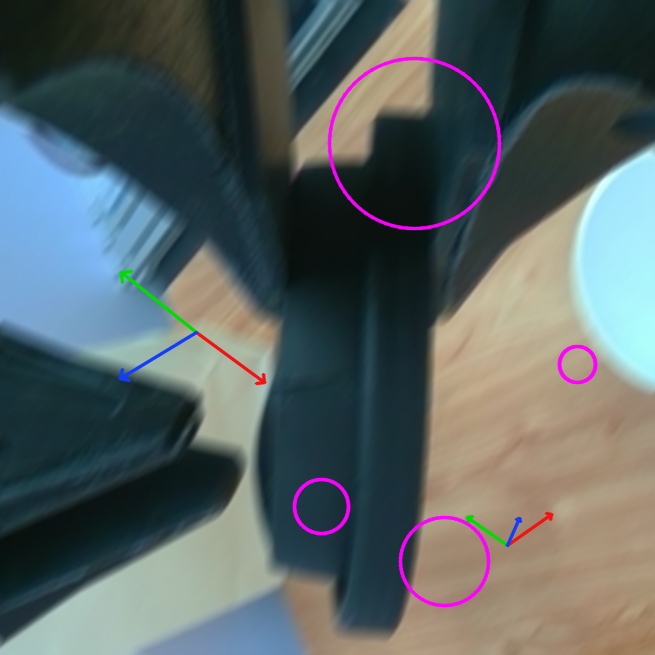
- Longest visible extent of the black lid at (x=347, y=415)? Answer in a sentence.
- I'd say 0.063 meters.
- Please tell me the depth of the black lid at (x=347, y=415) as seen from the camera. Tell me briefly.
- Looks like 0.123 meters.
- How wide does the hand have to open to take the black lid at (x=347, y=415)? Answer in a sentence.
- I'd put it at 0.022 meters.
